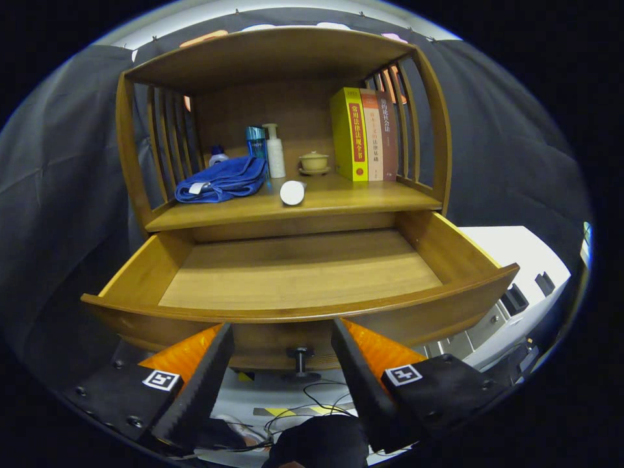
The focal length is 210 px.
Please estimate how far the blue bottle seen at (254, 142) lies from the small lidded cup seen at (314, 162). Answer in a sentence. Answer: A string stretched from the blue bottle seen at (254, 142) to the small lidded cup seen at (314, 162) would measure 0.188 m.
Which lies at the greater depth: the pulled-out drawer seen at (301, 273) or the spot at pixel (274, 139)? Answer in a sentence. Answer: Checking the pulled-out drawer seen at (301, 273) against the spot at pixel (274, 139), the farther from the camera turns out to be the spot at pixel (274, 139).
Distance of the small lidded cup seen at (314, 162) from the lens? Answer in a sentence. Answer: The small lidded cup seen at (314, 162) lies at roughly 0.575 m from the camera.
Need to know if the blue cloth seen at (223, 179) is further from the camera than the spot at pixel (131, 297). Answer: yes
